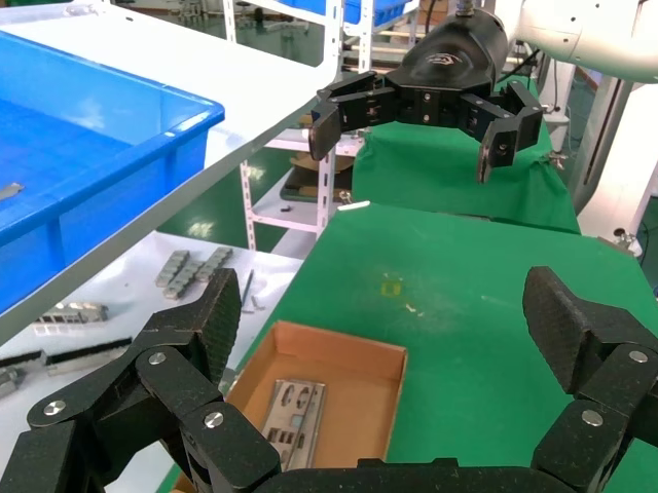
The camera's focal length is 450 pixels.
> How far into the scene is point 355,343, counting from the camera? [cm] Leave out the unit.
57.0
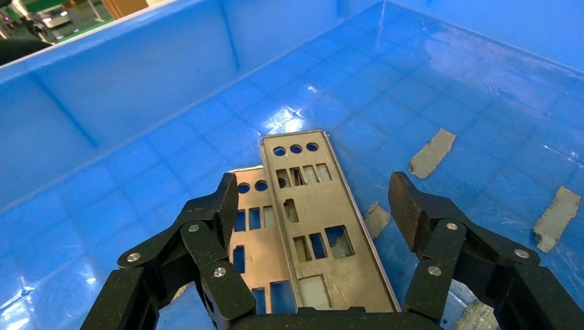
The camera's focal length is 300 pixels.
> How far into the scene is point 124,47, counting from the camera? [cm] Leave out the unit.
18.9
